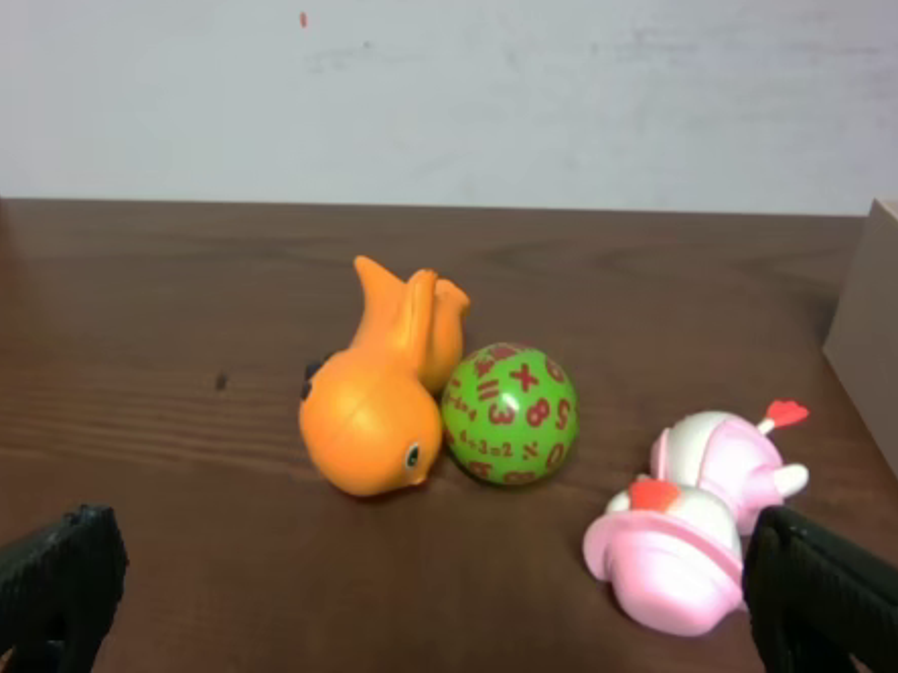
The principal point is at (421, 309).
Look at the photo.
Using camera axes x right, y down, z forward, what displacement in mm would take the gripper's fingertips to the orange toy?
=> (-23, 13, 200)
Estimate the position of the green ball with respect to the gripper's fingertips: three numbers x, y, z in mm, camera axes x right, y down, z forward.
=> (39, 14, 199)
